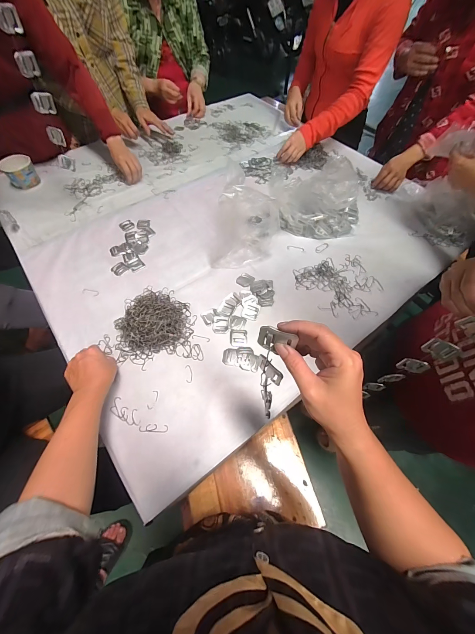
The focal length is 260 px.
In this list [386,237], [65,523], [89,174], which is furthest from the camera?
[89,174]

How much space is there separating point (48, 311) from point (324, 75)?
1287 millimetres

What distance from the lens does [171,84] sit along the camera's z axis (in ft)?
3.975

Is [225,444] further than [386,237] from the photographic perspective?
No

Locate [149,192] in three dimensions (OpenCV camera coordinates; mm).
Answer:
(-305, -434, 920)

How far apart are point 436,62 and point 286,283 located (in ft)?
2.834

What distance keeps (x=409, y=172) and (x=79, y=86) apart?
4.185 feet

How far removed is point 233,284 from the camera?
27.70 inches

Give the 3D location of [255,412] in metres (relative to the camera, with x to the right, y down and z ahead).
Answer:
(0.036, 0.190, 0.529)

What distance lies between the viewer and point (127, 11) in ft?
3.794

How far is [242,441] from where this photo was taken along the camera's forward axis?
510 millimetres

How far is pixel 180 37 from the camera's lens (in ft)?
4.180

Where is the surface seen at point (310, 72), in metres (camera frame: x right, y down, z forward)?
(0.314, -1.046, 1.133)

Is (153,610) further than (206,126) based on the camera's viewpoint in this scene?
No

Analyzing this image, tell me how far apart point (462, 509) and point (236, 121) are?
201.6 centimetres

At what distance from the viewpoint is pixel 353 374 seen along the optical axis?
241mm

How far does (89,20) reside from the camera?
94.9 centimetres

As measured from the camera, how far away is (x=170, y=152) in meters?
1.058

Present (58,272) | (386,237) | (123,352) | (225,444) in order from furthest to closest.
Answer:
1. (386,237)
2. (58,272)
3. (123,352)
4. (225,444)

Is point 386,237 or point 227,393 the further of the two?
point 386,237

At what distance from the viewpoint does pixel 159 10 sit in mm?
1188

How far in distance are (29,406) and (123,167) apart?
783mm

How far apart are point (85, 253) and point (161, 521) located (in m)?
1.121
